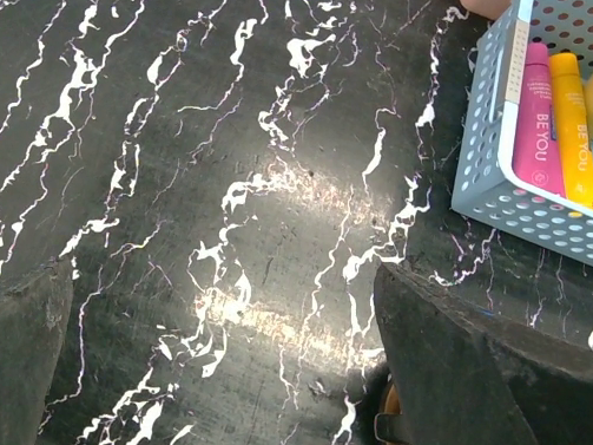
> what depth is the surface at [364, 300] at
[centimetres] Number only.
40.2
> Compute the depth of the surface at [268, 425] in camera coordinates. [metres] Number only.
0.354
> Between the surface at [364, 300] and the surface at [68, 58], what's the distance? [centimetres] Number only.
30.3
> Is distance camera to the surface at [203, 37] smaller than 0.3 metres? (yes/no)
No
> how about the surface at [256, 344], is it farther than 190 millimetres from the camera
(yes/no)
Yes
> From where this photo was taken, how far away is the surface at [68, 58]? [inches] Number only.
15.3
